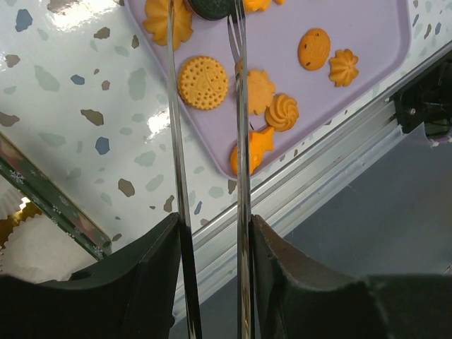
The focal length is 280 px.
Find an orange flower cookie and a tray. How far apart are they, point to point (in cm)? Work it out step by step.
Orange flower cookie: pixel (344, 70), depth ≈ 32.0 cm
Tray: pixel (371, 27), depth ≈ 33.0 cm
Difference in the image plane ≈ 6.8 cm
Depth difference = 33.0 − 32.0 = 1.0 cm
Total distance = √(difference in the image plane² + depth difference²) = √(6.8² + 1.0²) = 6.9 cm
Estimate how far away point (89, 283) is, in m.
0.058
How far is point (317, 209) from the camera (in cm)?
38.4
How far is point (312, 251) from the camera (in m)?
0.404
